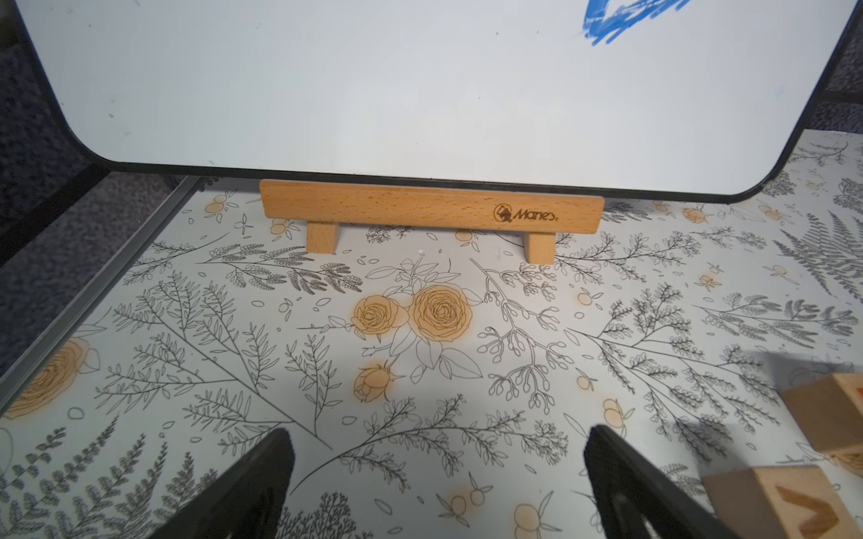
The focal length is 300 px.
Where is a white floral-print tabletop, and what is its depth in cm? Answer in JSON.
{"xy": [234, 327], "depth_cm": 18.1}
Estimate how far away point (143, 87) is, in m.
0.16
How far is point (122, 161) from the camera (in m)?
0.18
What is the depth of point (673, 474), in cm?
14.7
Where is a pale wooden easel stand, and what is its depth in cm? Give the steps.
Position in the image: (432, 208)
Endpoints: (266, 215), (596, 232)
Size in the image = sqrt((596 - 266)^2 + (232 - 215)^2) = 330 px
Real size ≈ 19.2 cm
Depth = focal length * real size / size in the image = 300 * 19.2 / 330 = 17.5 cm
